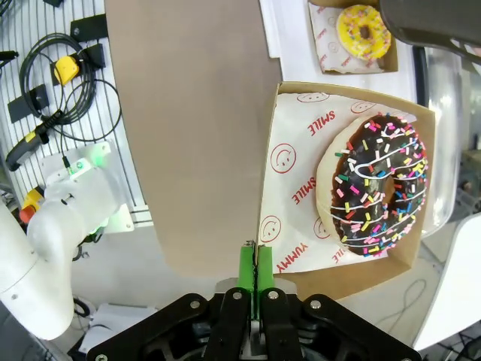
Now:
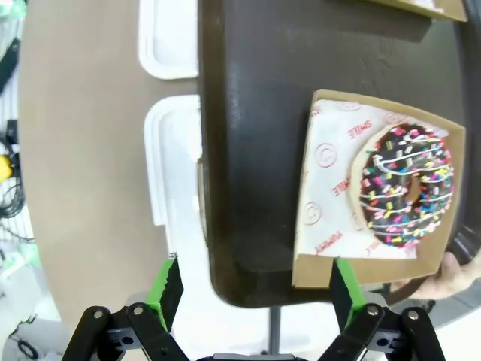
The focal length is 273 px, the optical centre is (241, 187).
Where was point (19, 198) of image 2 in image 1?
[86, 98]
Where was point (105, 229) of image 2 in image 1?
[211, 77]
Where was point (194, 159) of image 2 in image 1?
[300, 2]
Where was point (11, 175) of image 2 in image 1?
[78, 73]
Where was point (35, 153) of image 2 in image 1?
[127, 18]
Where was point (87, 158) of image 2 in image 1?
[190, 11]
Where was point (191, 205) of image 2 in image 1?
[300, 43]
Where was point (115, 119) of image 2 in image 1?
out of view
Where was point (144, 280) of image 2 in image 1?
[253, 129]
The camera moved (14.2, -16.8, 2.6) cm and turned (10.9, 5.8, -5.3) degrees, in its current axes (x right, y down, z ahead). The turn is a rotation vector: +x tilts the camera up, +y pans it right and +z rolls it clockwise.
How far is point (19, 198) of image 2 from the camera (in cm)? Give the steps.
In image 1: (86, 98)
Lens distortion: too large to triangulate
Depth ~ 50.3 cm
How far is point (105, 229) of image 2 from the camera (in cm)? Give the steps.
In image 1: (211, 77)
Lens distortion: too large to triangulate
Depth ~ 40.2 cm
